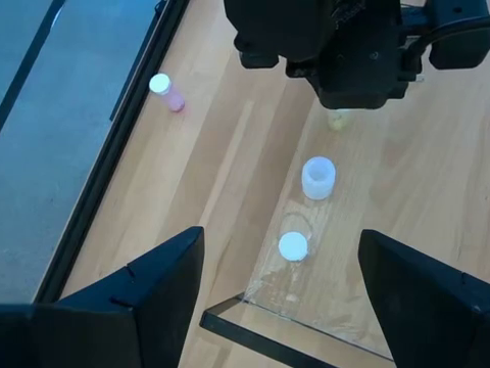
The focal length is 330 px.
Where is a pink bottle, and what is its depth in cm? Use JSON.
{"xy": [162, 88], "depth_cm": 42.2}
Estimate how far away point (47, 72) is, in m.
1.575
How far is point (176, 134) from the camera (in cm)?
47.0
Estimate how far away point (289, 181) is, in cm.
38.4
